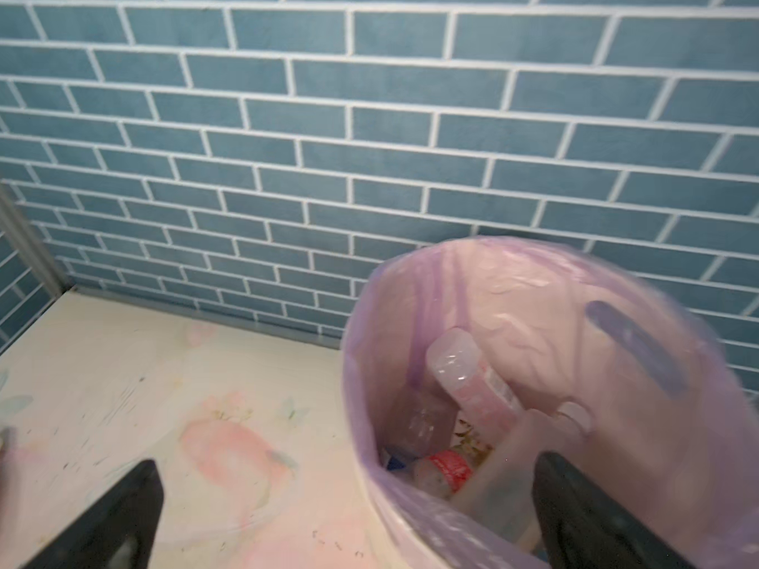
### What lateral offset separates the bin seen at x=680, y=454 from the gripper's fingertips in cm?
right: 25.5

### Ignoring left-right and up-down, how far ahead of the fingers along the approach axis is the bottle seen at x=458, y=365 in cm? Just the number.
23.6

### How far in the gripper's pointing direction does the bin seen at x=680, y=454 lie beyond the fingertips in cm? Just the number.
12.9

### Before grasping the bottle seen at x=458, y=365, should you move the gripper right? Write 1 for yes and 0 for no.
1

